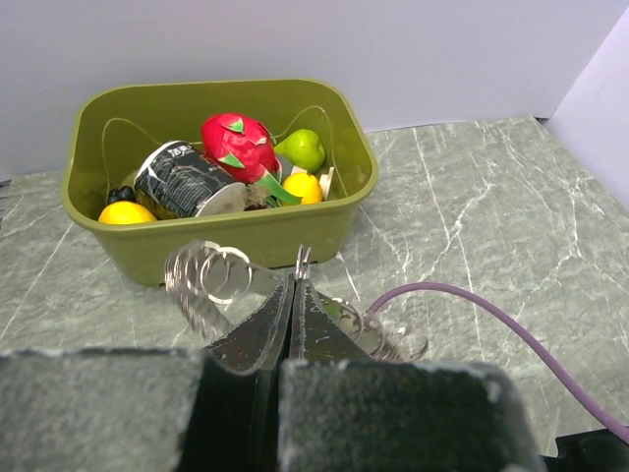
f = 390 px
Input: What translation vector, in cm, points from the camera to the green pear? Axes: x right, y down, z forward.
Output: -1.8, -15.0, 64.0
